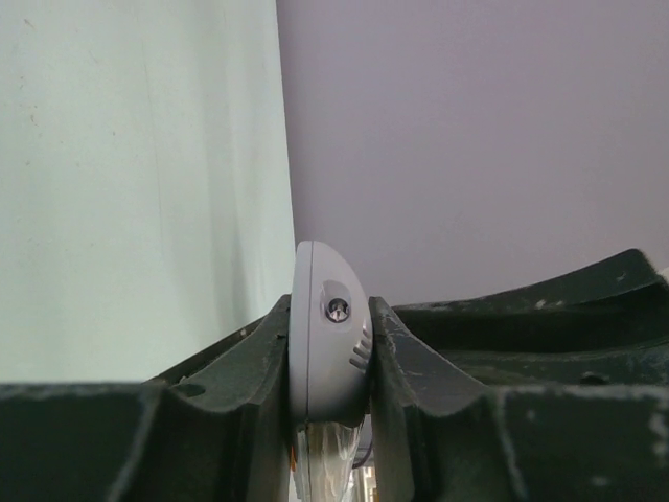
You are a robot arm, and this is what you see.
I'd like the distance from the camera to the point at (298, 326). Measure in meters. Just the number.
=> 0.101
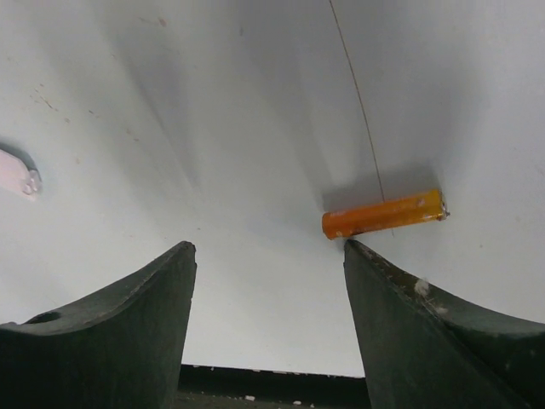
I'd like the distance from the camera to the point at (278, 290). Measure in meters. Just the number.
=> 0.180
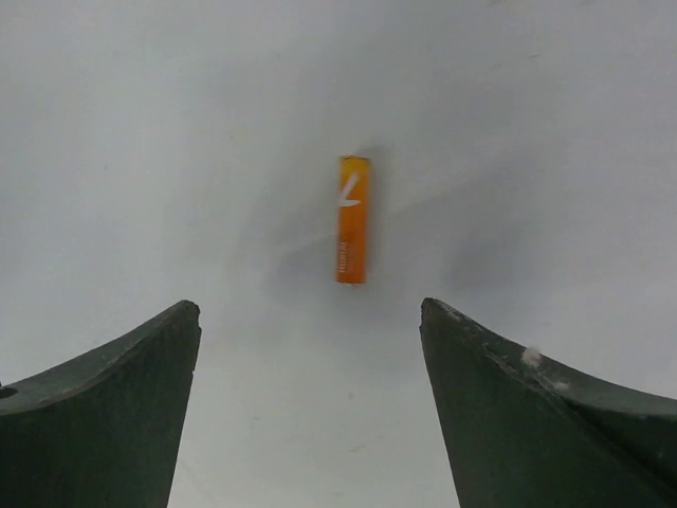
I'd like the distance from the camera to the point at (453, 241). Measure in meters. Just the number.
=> 0.161
